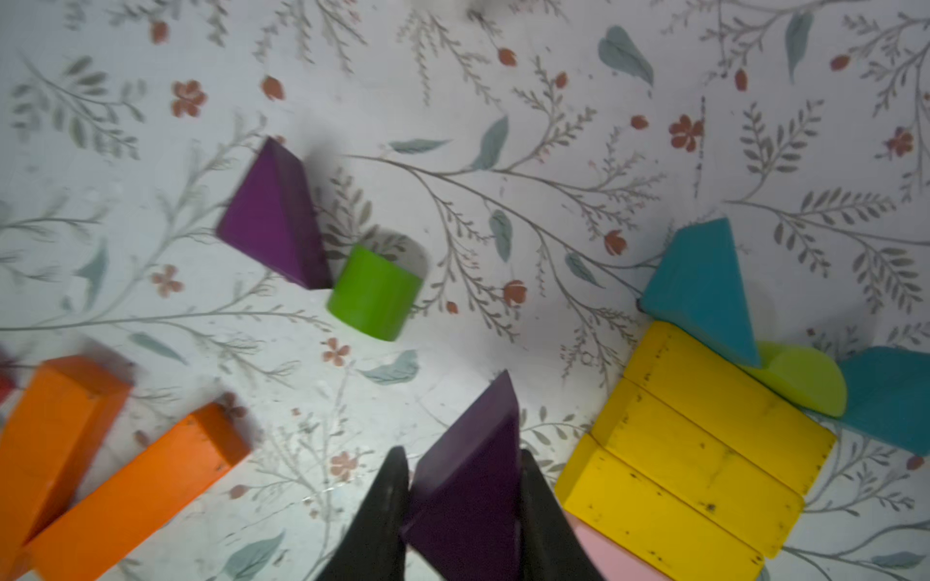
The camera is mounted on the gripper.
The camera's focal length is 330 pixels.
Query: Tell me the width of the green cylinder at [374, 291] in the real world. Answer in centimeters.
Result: ~3.3 centimeters
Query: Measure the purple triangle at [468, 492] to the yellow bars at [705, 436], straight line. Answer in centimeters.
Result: ~12.5 centimeters
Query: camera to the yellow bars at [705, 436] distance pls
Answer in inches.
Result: ~5.6 inches
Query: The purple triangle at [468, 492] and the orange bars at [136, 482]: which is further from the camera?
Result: The orange bars
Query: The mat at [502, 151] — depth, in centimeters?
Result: ~15.5 centimeters
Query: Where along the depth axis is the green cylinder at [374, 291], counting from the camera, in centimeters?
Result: ~13.6 centimeters
